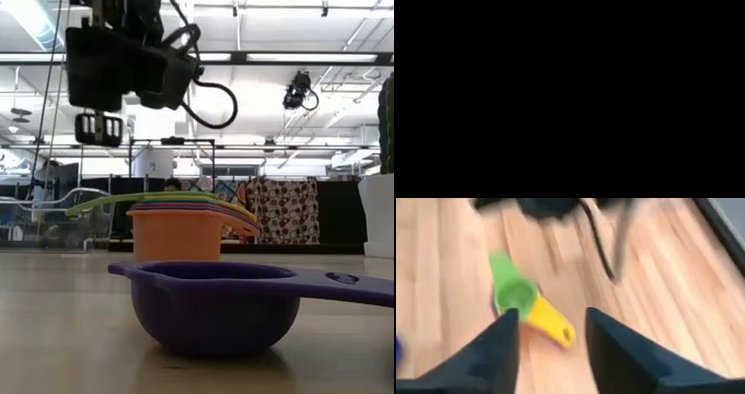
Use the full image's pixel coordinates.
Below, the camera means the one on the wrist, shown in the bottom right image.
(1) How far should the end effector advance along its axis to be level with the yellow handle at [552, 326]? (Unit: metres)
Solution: 0.263 m or so.
